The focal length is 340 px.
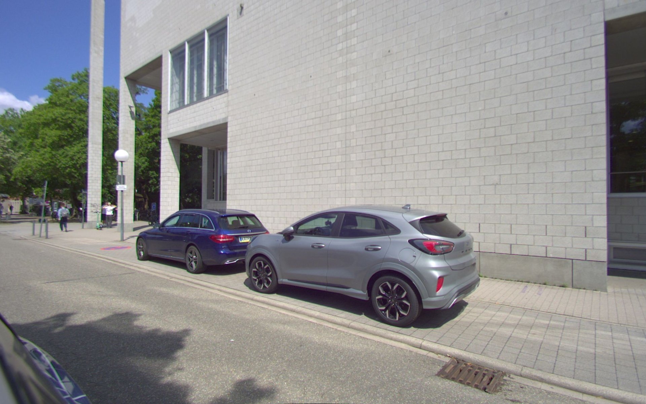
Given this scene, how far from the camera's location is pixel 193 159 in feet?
118

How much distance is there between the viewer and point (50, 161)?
89.4 ft

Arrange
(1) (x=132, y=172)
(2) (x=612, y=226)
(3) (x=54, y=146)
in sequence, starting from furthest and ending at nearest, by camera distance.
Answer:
(3) (x=54, y=146) > (1) (x=132, y=172) > (2) (x=612, y=226)

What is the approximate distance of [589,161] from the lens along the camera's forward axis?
19.9ft

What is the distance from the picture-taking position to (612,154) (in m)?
5.92

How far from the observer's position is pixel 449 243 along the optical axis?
4160 millimetres

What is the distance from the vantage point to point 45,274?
7716mm

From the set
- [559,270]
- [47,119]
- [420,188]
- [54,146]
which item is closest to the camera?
[559,270]

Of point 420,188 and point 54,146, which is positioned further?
point 54,146

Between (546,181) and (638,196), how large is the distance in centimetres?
299

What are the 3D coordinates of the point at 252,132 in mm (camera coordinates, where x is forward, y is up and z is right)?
(12120, 2383, -2348)

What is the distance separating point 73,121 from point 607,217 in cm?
3808

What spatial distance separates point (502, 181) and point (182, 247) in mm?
7211

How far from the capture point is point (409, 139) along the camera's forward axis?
8256 millimetres

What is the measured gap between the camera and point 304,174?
34.3 ft

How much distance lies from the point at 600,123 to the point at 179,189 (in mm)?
16028

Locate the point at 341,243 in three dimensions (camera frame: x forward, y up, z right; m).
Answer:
(4.91, -0.61, 0.34)

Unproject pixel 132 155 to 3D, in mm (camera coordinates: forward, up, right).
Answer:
(20081, 2646, -11088)

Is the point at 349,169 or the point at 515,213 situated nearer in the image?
the point at 515,213

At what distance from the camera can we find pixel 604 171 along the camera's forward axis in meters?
5.92

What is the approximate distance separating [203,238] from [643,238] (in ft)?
32.0

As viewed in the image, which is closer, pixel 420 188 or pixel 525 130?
pixel 525 130

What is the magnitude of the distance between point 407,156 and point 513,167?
2326 mm
